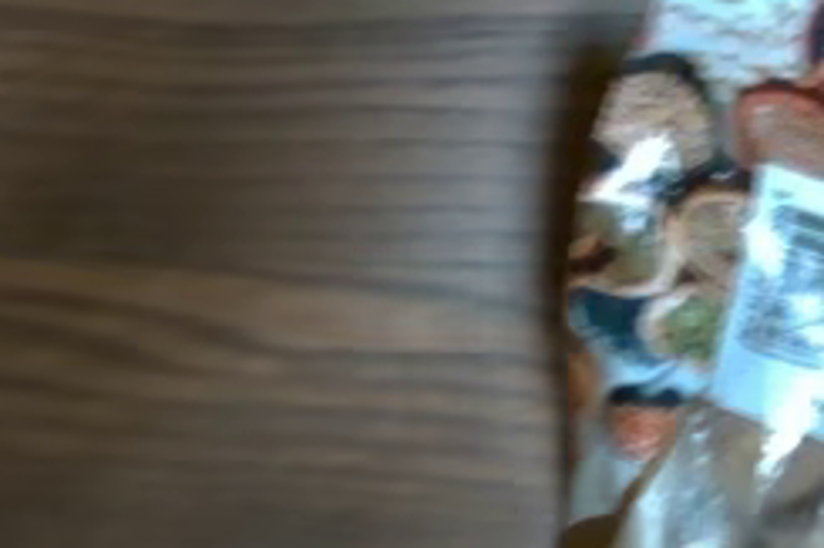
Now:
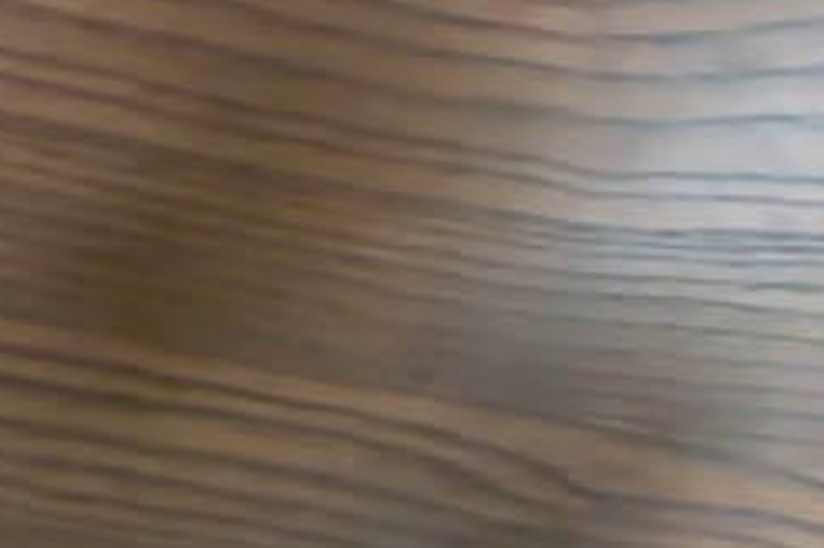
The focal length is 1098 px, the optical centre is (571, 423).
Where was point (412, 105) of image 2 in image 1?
out of view
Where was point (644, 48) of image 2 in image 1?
out of view
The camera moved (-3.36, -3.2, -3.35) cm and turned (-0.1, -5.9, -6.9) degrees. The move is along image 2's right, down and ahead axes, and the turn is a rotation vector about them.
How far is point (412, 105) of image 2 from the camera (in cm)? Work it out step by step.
Match in image 1: out of view, so can't triangulate
Estimated depth ≈ 21.3 cm
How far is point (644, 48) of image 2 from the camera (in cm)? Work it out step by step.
Match in image 1: out of view, so can't triangulate
Estimated depth ≈ 21.2 cm
